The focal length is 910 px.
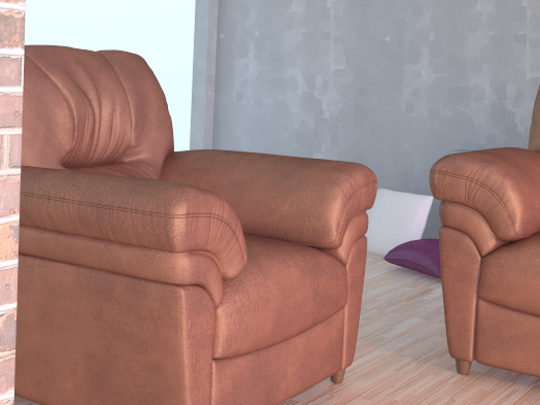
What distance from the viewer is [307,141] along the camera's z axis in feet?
16.3

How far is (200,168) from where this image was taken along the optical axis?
274cm

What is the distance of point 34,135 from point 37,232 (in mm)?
361

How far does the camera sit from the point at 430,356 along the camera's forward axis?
2948 millimetres

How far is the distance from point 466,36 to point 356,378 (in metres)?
2.29

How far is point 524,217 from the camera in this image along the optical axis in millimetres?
2622

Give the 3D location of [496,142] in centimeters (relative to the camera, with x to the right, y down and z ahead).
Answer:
(109, -29, 441)

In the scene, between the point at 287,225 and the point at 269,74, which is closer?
the point at 287,225

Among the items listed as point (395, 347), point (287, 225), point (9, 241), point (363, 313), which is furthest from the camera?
point (363, 313)

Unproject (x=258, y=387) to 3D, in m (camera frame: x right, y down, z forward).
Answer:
(-0.03, 0.44, 2.21)

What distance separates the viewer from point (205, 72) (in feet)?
17.1

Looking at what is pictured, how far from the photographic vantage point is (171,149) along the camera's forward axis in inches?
114

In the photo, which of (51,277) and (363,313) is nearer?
(51,277)

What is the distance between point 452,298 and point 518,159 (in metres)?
0.52

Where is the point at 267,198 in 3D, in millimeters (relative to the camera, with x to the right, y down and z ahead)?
(-7, -13, 2557)

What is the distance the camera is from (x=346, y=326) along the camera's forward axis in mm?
2586

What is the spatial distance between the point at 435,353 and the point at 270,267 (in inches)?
38.3

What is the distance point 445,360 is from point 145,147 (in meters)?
1.14

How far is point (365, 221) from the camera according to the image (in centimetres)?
261

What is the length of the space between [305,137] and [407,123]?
608mm

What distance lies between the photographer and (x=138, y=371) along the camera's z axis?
2025 millimetres

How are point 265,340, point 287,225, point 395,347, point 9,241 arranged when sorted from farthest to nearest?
1. point 395,347
2. point 287,225
3. point 265,340
4. point 9,241

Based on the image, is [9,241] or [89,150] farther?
[89,150]
